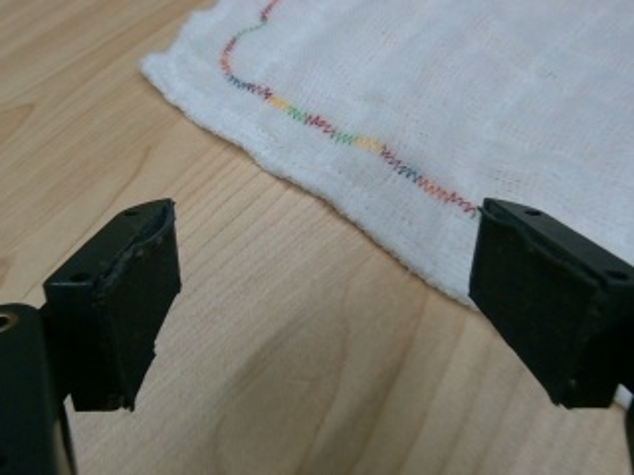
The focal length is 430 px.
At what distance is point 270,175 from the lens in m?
0.16

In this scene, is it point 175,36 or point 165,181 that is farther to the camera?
point 175,36

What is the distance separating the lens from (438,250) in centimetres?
14.1

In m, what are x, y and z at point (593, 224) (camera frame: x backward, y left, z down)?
(-0.144, -0.090, -0.004)

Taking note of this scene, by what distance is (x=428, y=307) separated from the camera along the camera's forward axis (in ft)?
0.43

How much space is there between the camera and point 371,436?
11.6cm

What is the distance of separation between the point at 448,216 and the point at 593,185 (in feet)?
0.17

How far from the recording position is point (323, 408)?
0.392 feet

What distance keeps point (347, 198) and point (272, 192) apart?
2.7cm

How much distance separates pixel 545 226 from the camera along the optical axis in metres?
0.09

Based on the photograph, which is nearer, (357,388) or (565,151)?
(357,388)

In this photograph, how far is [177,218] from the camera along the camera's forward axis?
0.15 meters

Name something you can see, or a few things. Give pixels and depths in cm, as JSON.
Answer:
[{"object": "cloth", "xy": [490, 90], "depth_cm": 17.4}]

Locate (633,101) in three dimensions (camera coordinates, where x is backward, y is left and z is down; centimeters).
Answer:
(-16.7, -11.9, -5.1)

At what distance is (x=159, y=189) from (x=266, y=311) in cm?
6.4

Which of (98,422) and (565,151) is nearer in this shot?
(98,422)

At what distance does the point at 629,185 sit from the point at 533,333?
0.330ft

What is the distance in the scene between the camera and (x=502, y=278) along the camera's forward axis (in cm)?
9.1
